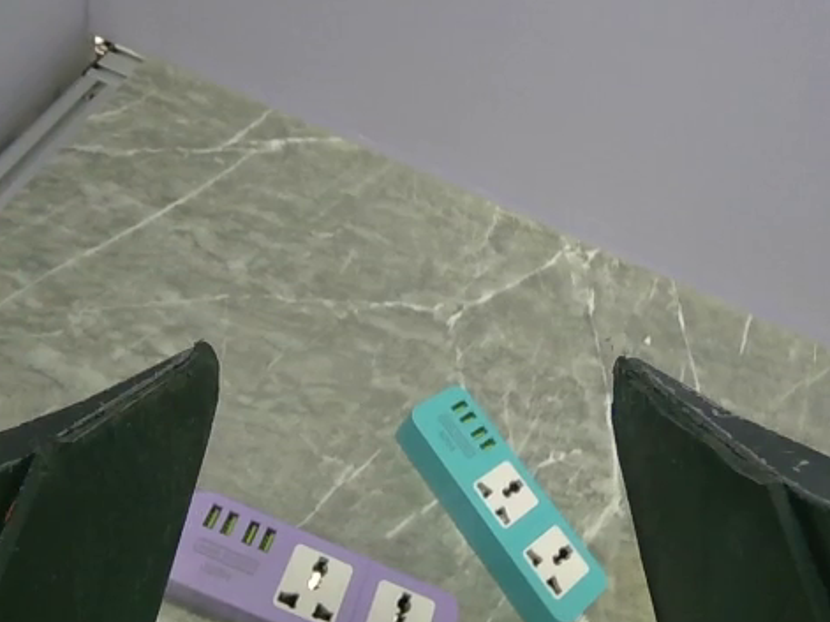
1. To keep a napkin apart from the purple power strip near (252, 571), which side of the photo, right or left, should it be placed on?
right
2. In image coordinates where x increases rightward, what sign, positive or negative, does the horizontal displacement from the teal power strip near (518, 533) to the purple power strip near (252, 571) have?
negative
